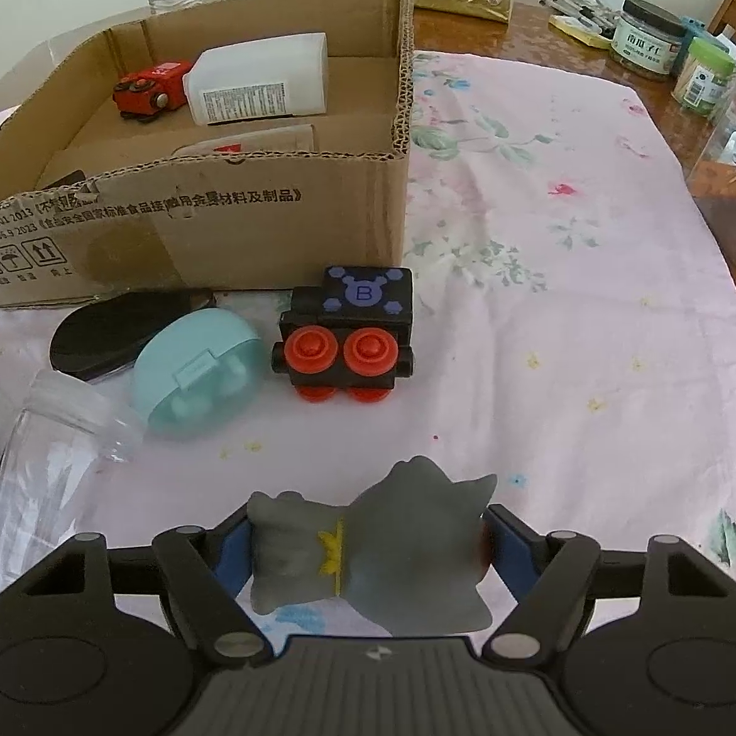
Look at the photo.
Q1. Between the pink floral cloth at pixel (587, 359) and the cardboard box at pixel (259, 217), which is further from where the shot was taken?
A1. Probably the pink floral cloth.

Q2. Hey, how wide's the black toy train block? [centimeters]
A2. I'd estimate 5.0 cm.

Q3. checking depth order, the gray figurine or the black toy train block nearer the camera?
A3. That would be the gray figurine.

